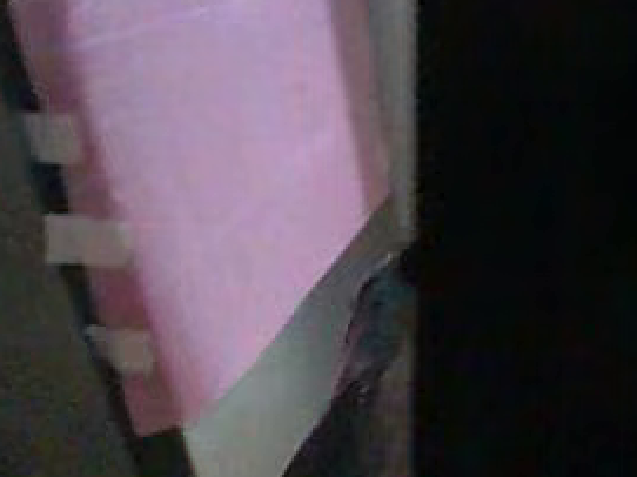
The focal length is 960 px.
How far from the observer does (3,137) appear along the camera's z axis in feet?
2.204

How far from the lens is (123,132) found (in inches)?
26.65

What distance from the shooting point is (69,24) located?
0.631m

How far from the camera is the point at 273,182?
2.863 ft

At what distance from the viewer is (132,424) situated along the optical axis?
75.5 centimetres

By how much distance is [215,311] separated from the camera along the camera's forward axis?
77.4 centimetres

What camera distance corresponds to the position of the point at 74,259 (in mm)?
691

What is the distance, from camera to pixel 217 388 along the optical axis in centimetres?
77.5

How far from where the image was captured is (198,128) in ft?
2.499
